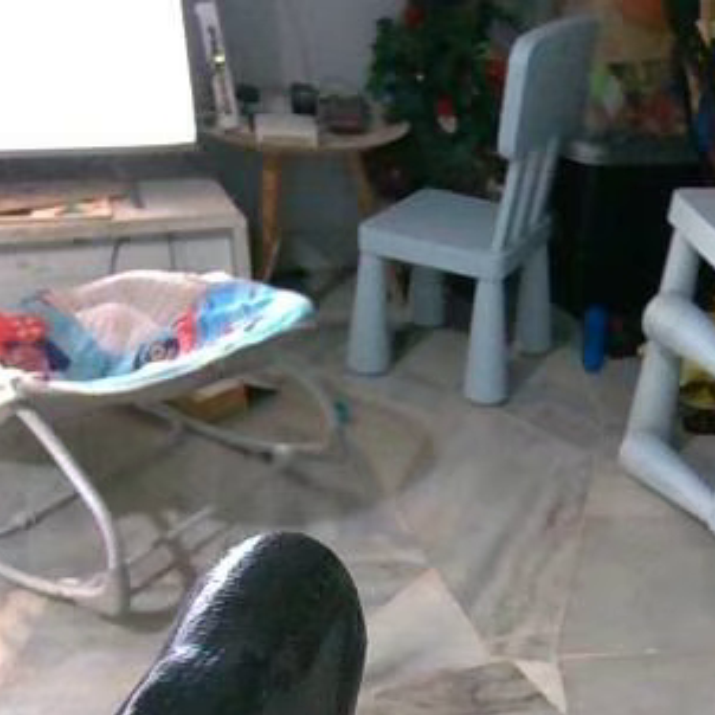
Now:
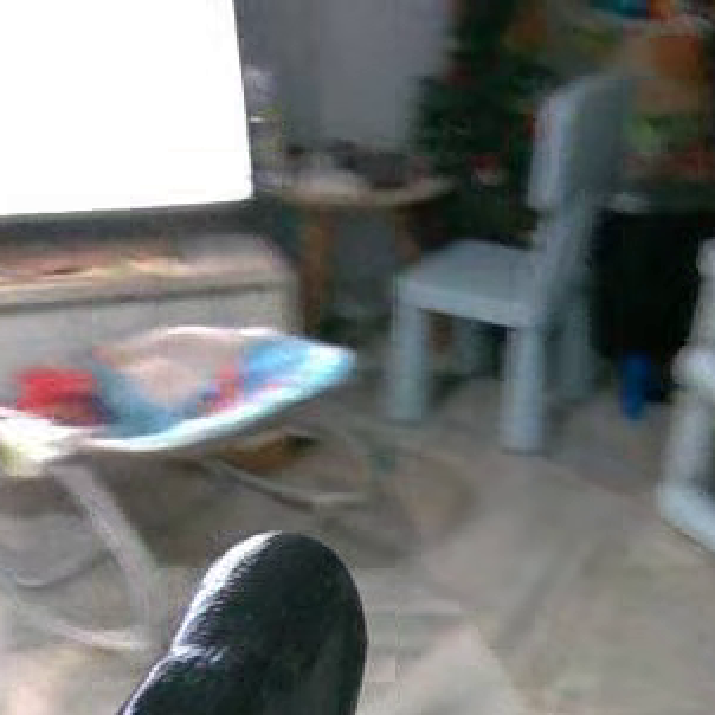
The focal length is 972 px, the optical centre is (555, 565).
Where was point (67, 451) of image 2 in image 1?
[18, 396]
